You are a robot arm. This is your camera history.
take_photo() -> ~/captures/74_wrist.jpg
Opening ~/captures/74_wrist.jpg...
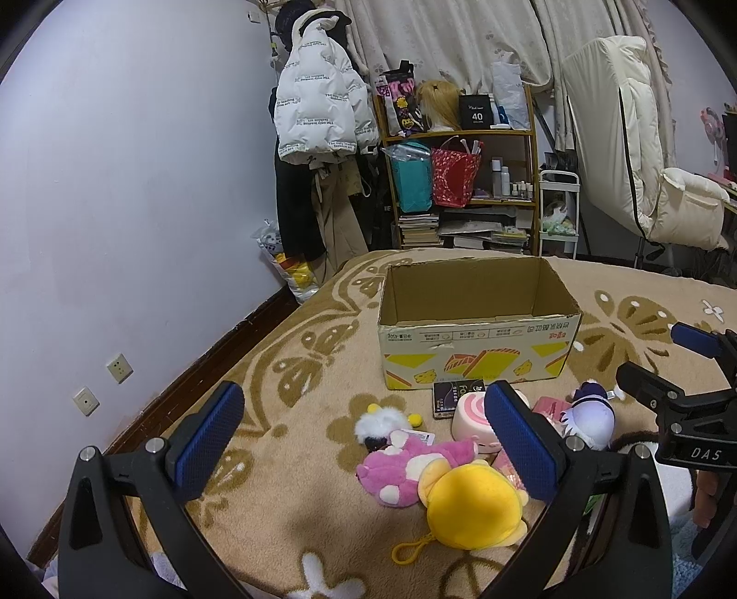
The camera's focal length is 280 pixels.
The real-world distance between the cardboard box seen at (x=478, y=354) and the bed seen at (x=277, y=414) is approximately 11.1 inches.
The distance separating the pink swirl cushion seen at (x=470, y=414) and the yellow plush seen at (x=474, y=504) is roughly 3.9 inches.
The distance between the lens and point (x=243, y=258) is 49.2 inches.
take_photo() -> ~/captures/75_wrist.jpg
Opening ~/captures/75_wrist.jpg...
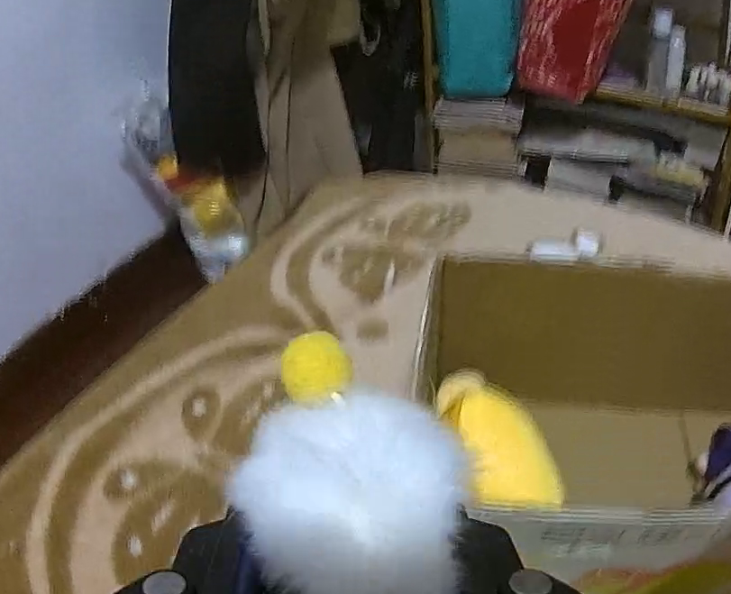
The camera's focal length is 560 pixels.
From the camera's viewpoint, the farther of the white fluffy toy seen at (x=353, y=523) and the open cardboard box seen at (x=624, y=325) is the open cardboard box.
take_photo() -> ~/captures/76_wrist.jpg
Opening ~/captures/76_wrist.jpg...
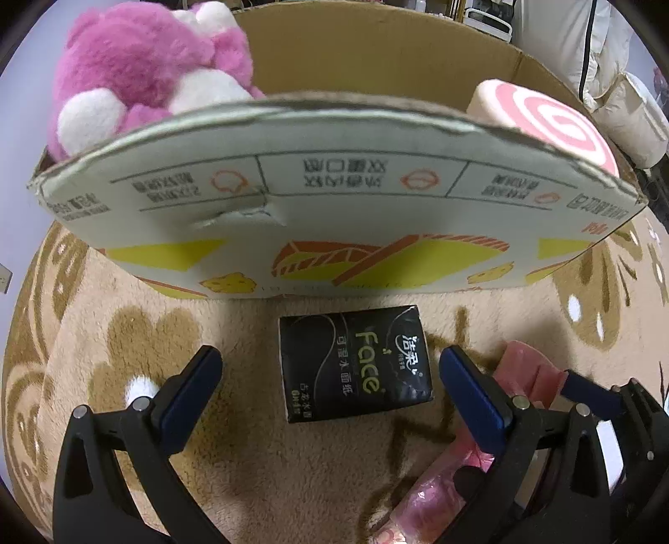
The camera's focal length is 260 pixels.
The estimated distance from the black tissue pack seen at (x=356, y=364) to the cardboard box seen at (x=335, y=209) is 2.7 inches.
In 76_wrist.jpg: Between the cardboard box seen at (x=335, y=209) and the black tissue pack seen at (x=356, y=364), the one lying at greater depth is the black tissue pack.
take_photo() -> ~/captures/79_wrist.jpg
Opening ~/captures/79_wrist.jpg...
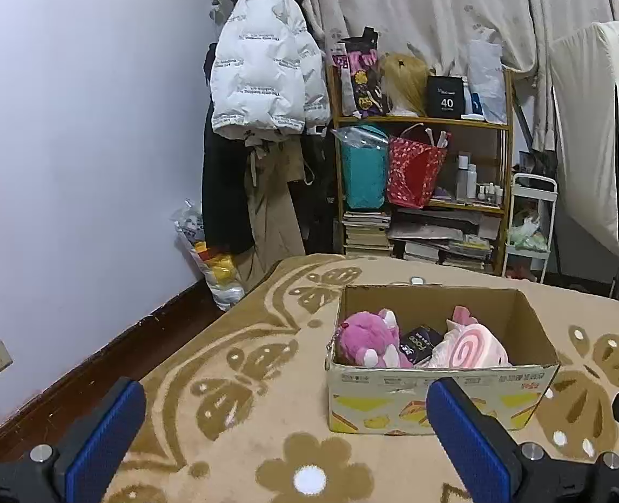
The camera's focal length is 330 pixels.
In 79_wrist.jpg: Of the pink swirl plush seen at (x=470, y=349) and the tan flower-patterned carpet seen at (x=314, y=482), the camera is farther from the pink swirl plush.
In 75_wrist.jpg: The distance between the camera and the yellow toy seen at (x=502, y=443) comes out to 9.8 inches.
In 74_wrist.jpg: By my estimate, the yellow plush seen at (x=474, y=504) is 6.6 inches from the camera.
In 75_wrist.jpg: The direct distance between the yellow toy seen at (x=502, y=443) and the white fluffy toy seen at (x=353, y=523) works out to 7.2 inches.
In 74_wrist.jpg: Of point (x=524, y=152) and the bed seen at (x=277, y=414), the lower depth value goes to the bed seen at (x=277, y=414).
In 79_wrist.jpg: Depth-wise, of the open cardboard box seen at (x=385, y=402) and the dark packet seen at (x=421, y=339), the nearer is the open cardboard box.
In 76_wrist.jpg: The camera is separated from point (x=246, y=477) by 3.7 inches.
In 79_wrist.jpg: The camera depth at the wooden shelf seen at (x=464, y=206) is 46.7 inches.
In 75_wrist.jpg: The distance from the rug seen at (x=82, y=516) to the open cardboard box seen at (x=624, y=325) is 13.5 inches.
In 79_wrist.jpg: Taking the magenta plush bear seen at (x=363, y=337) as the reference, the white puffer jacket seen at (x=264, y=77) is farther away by 25.3 inches.
